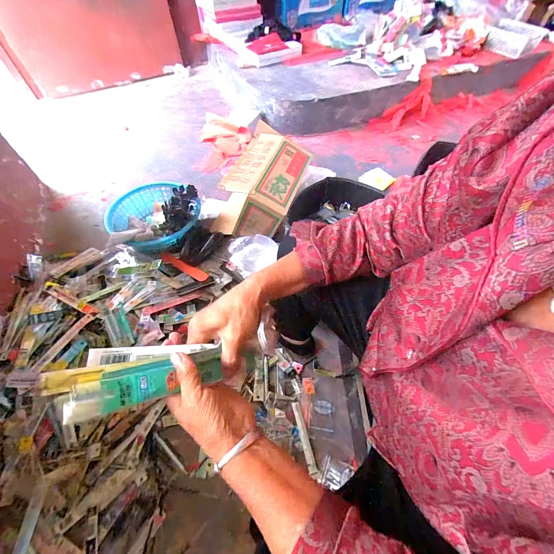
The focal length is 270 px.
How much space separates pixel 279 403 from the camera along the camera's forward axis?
67.2cm

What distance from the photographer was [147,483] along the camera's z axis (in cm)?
61.3

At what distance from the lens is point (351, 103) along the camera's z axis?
1271 mm

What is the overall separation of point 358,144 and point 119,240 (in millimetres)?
1131

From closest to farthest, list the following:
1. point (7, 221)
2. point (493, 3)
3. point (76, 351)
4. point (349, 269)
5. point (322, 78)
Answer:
point (349, 269) → point (76, 351) → point (7, 221) → point (322, 78) → point (493, 3)

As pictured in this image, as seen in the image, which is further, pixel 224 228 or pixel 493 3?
pixel 493 3

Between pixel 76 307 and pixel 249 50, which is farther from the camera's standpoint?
pixel 249 50

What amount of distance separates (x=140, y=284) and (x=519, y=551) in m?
0.90

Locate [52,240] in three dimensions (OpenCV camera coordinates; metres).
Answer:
(-0.886, -0.145, 1.051)

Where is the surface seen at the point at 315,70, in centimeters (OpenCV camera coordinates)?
(20.7, -111.5, 144.4)

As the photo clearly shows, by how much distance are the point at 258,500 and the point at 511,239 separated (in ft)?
0.87

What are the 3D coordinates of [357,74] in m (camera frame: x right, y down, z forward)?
(0.420, -1.062, 1.397)

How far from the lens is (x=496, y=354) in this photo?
0.15m

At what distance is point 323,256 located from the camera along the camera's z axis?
0.34 meters

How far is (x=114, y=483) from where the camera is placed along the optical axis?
60.1 centimetres

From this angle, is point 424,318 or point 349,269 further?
point 349,269

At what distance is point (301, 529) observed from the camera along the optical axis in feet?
0.69

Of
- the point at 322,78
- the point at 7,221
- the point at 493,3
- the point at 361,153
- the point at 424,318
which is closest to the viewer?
the point at 424,318

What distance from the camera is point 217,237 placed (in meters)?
0.91

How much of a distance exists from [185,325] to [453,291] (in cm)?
73.6

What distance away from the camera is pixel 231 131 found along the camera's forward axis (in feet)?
4.38

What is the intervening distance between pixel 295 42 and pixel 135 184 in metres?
1.23

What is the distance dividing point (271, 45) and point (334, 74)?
37.9 centimetres
